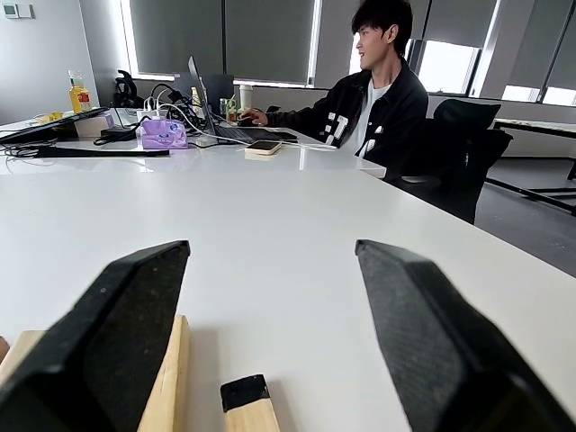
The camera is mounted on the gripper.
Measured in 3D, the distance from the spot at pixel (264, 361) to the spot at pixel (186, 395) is 4.7cm.
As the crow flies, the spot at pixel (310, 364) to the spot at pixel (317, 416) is 3.0cm.
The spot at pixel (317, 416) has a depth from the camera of 14.5cm.
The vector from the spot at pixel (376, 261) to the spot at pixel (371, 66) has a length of 109.3cm.
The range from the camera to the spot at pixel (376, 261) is 8.4cm.
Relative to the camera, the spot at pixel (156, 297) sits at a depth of 7.6cm.
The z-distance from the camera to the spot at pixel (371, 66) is 96.1cm.
